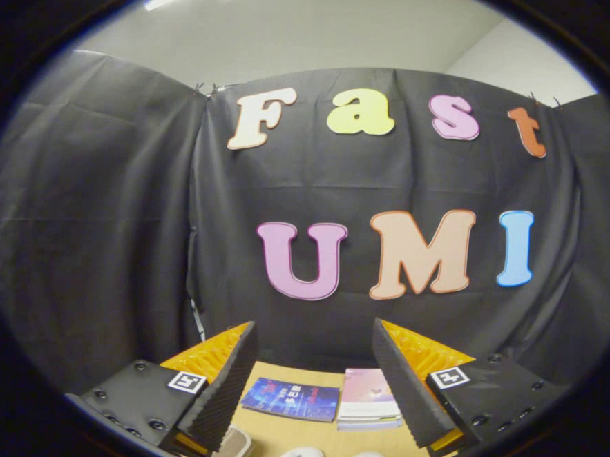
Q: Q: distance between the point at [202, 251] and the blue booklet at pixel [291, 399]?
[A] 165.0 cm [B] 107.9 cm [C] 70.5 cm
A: C
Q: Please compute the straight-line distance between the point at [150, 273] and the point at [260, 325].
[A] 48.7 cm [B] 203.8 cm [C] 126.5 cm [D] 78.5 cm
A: A
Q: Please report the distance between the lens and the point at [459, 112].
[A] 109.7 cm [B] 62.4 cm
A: B
